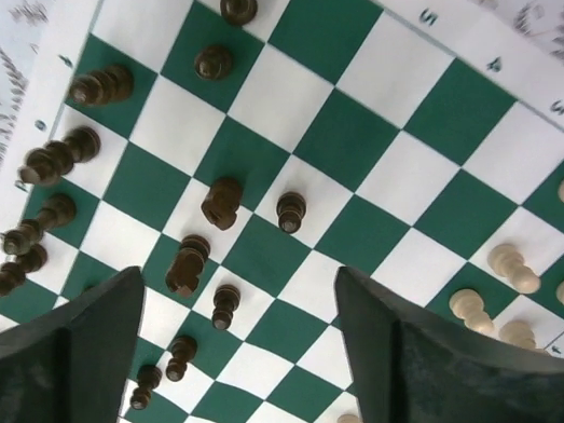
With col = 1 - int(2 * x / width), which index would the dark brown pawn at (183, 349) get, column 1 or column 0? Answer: Column 1
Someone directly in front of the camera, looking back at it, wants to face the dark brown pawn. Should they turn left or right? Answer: Right
